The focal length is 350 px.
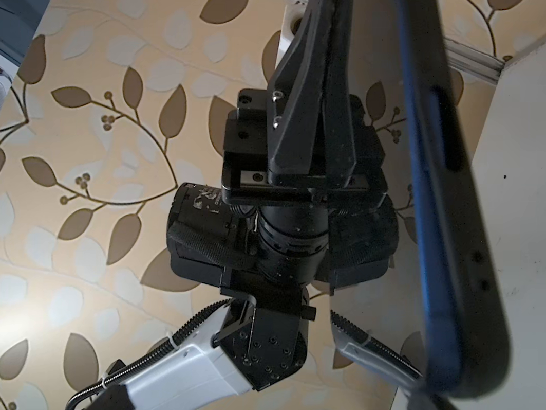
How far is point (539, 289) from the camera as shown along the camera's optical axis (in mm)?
423

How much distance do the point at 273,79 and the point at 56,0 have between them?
80.1cm

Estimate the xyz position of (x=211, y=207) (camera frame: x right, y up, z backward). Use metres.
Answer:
(-0.046, -0.001, -0.258)

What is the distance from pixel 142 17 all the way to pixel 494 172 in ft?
2.501

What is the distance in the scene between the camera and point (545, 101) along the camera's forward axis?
54.2 centimetres

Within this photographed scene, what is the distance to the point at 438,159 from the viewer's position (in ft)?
0.235

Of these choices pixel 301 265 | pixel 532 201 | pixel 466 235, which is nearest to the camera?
pixel 466 235

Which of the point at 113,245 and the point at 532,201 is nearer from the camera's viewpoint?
the point at 532,201

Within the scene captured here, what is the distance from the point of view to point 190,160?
73.6cm

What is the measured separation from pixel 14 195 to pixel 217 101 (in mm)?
464

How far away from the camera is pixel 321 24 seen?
144mm

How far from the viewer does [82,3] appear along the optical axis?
750 mm

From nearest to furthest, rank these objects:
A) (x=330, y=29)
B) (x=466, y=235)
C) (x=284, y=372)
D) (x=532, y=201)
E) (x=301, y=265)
(x=466, y=235) → (x=330, y=29) → (x=301, y=265) → (x=284, y=372) → (x=532, y=201)

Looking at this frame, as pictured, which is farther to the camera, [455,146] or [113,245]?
[113,245]

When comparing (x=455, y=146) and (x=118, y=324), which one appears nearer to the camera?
(x=455, y=146)

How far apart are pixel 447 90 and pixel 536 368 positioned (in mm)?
448

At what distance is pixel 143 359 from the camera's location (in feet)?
1.096

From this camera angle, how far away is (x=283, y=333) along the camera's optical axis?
0.258m

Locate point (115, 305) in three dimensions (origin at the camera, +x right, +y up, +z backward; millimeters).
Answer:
(-326, -195, -708)

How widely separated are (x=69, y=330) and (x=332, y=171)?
2.417 feet

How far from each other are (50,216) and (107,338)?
26.6 centimetres

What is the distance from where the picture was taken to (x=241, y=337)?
0.885 ft

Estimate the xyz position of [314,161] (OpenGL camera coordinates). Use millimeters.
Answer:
(21, 20, -175)
